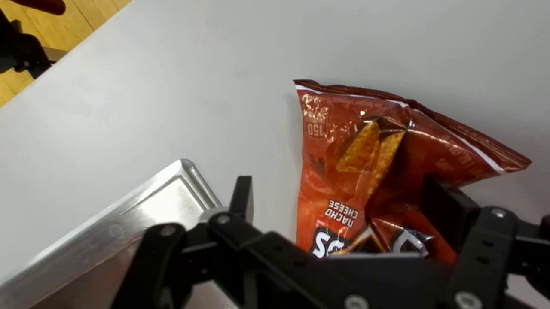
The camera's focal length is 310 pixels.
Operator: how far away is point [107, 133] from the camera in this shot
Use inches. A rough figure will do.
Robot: It's roughly 10 in from the lens.
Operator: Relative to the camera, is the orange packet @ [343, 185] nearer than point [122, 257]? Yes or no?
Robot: yes
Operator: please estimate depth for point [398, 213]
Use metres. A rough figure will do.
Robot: About 0.19 m.
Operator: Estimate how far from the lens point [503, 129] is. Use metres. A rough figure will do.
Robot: Approximately 0.22 m.
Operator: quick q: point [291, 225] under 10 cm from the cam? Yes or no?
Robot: no
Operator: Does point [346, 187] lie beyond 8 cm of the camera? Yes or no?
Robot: yes
